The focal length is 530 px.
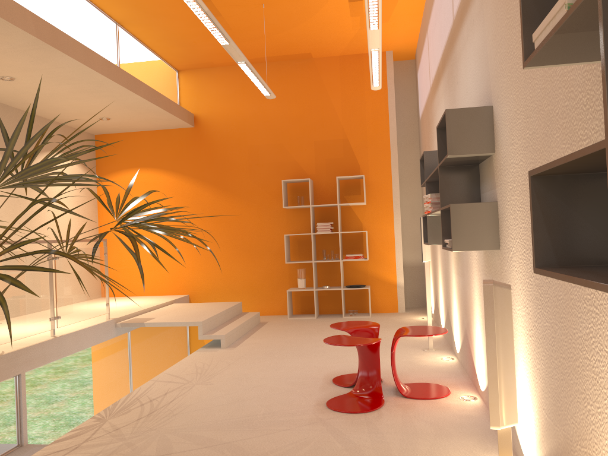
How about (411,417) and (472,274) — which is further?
(472,274)

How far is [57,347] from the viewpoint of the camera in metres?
4.85

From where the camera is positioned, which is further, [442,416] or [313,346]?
[313,346]

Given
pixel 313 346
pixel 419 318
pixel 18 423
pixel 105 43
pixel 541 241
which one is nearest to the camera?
pixel 541 241

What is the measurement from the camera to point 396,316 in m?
7.39

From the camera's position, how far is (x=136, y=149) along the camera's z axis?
8320 millimetres

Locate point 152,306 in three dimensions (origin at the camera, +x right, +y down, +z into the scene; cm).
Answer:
(-200, 103, 693)

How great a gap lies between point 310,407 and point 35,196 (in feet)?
16.8

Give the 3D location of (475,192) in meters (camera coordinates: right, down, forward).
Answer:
(1.09, -0.22, 3.35)

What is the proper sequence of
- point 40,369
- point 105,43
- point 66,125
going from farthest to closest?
1. point 66,125
2. point 105,43
3. point 40,369

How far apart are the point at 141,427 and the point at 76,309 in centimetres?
228

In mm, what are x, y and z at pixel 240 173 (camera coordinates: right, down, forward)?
(-978, -833, 8070)

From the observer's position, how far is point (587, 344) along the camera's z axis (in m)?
1.68

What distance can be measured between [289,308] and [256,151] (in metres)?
2.42

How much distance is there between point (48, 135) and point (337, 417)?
2.41m

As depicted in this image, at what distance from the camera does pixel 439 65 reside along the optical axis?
5.11m

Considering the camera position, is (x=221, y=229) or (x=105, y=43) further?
(x=221, y=229)

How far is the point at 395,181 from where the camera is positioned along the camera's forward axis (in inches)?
304

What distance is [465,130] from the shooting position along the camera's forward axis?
2900 millimetres

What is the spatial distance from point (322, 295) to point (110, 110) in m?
3.93

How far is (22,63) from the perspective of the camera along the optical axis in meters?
5.05

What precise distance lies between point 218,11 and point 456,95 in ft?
10.9

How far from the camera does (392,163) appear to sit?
7.74 meters
